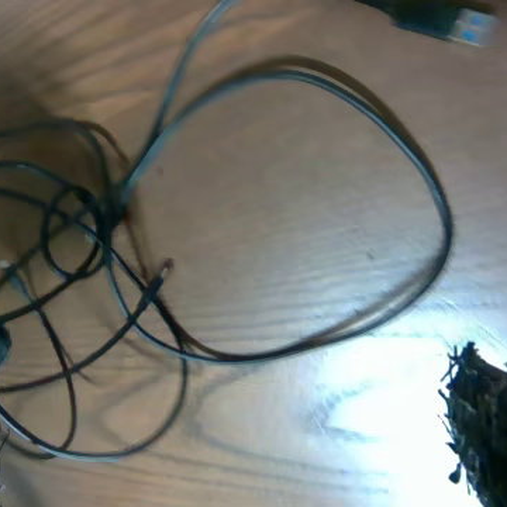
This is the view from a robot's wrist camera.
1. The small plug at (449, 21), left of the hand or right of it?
right
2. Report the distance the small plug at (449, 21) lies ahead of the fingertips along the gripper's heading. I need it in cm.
~15.6 cm
